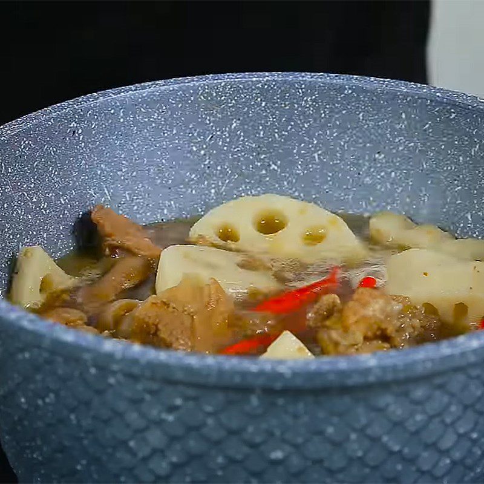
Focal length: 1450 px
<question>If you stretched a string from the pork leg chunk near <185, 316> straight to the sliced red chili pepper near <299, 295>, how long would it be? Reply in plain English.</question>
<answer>It comes to 7.8 cm.</answer>
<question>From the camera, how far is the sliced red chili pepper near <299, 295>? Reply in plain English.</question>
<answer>Roughly 62.0 cm.</answer>
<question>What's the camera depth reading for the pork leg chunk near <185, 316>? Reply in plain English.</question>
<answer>Maybe 55.8 cm.</answer>
